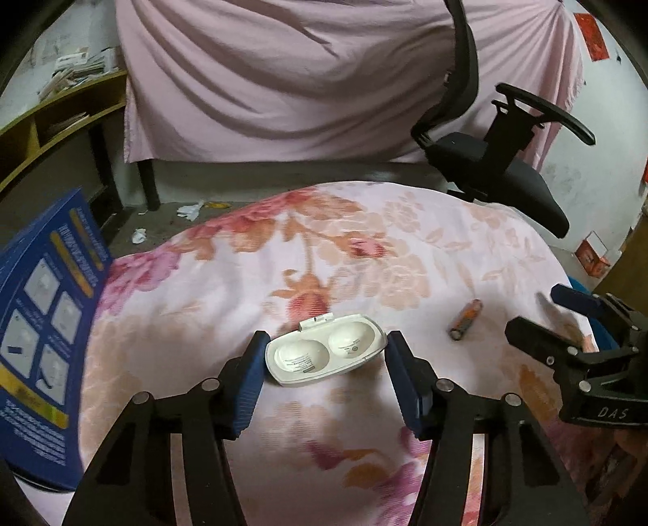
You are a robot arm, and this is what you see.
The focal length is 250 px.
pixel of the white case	(x=325, y=355)
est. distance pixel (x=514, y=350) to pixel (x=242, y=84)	951 mm.
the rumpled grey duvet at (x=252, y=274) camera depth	Rumpled grey duvet not visible.
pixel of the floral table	(x=364, y=251)
